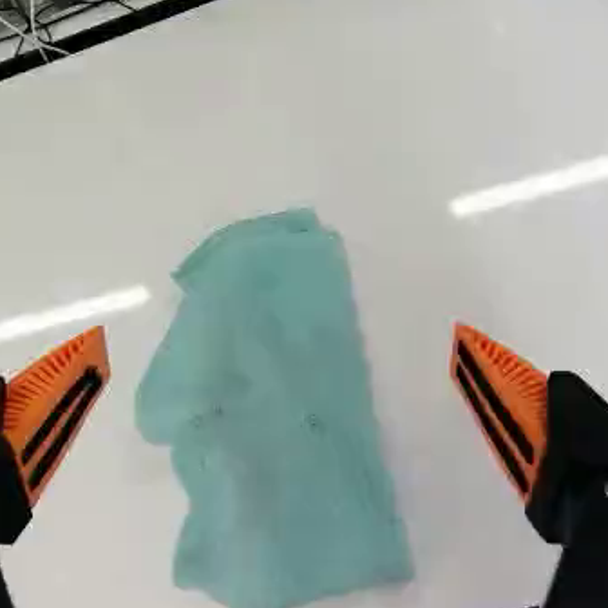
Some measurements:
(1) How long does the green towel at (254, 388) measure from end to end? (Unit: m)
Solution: 0.252
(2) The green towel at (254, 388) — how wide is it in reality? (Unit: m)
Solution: 0.157
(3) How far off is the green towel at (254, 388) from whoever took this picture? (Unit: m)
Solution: 0.302
